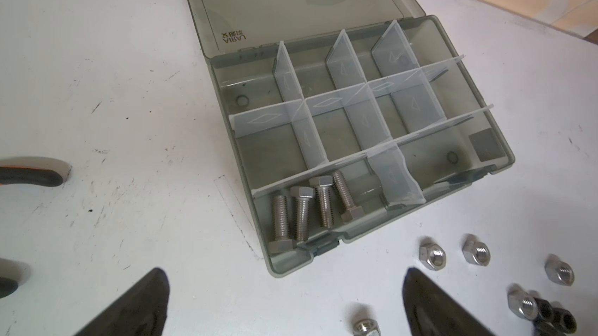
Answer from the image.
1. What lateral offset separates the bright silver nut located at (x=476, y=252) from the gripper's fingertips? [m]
right: 0.219
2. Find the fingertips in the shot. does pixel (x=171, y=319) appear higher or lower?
lower
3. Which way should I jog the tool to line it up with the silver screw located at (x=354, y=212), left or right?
right
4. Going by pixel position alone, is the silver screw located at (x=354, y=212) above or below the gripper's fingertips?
above
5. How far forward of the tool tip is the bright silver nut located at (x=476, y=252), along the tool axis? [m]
0.129
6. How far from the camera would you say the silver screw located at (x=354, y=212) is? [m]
0.234
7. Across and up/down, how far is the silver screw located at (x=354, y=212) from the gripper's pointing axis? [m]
right: 0.068 / down: 0.072
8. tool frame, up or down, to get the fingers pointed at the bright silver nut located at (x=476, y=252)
down
